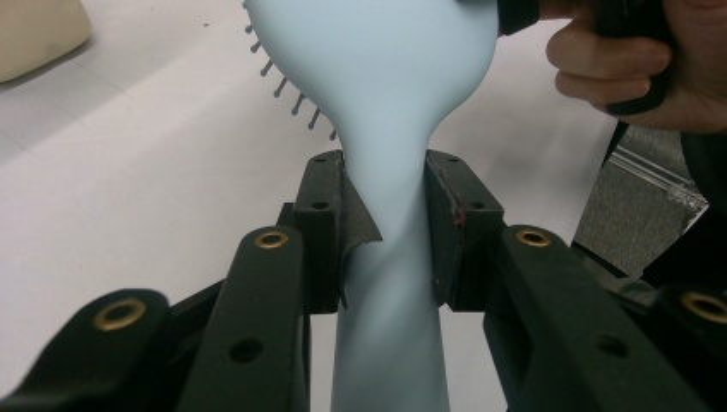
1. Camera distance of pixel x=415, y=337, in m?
0.095 m
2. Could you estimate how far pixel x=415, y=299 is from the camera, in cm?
9.7 cm
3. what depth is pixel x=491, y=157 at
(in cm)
24.2 cm
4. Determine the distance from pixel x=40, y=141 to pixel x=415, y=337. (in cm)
24.0 cm
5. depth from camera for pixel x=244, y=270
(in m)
0.068 m
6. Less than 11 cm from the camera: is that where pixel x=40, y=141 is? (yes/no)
no
